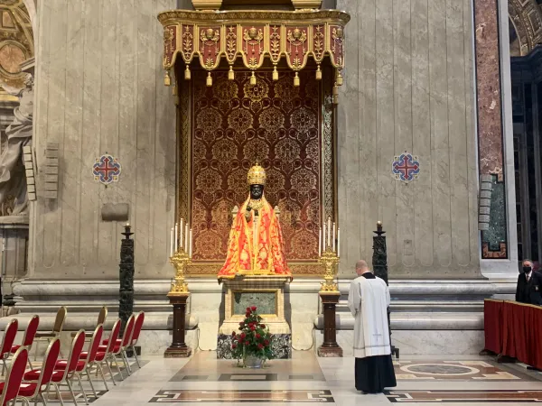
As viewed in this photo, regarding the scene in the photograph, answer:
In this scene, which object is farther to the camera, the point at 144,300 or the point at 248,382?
the point at 144,300

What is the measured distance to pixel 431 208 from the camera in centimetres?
1191

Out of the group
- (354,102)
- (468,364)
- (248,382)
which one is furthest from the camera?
(354,102)

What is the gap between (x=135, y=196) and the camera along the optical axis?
11953 mm

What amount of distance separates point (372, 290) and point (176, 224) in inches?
154

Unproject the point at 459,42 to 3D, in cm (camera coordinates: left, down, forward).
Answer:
(-304, -259, 1220)

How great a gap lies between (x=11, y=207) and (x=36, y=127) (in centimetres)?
451

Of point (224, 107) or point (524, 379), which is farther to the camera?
point (224, 107)

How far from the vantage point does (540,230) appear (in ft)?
60.7

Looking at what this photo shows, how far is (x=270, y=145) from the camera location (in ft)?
40.8

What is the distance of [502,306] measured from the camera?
10.5 m

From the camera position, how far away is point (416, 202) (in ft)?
39.2

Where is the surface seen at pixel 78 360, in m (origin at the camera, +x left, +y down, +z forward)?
(1.82, 1.49, 7.15)

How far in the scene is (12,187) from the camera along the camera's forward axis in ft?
52.2

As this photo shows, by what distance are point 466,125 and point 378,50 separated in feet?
6.06

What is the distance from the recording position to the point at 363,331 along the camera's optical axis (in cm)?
812

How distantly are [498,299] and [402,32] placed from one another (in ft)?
14.8

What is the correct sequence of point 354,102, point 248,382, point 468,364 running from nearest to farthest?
1. point 248,382
2. point 468,364
3. point 354,102

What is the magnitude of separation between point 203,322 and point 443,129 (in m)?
4.87

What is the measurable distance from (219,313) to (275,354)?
1.47m

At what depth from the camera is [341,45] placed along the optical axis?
10898mm

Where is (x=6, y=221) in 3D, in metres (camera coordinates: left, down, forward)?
(5.29, 0.37, 15.15)

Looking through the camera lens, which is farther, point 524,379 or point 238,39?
point 238,39
